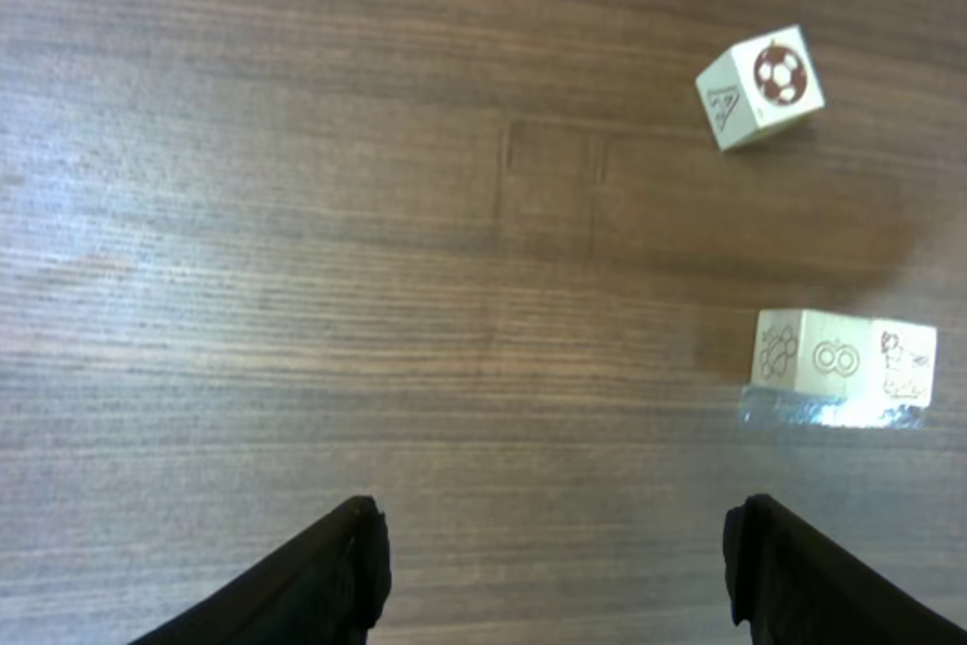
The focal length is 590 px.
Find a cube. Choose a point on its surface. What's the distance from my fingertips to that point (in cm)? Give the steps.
Where the fingertips would meet: at (559, 528), depth ≈ 9.5 cm
Cube: at (760, 92), depth ≈ 20.5 cm
Forward = object depth - fingertip depth = 20.5 - 9.5 = 11.0 cm
Right of the fingertips ≈ 6.9 cm
Down from the fingertips ≈ -11.3 cm
Straight-line distance = √(forward² + right² + down²) = √(11.0² + 6.9² + (-11.3)²) = 17.2 cm
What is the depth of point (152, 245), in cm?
18.9
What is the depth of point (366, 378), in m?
0.20
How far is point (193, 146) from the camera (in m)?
0.19
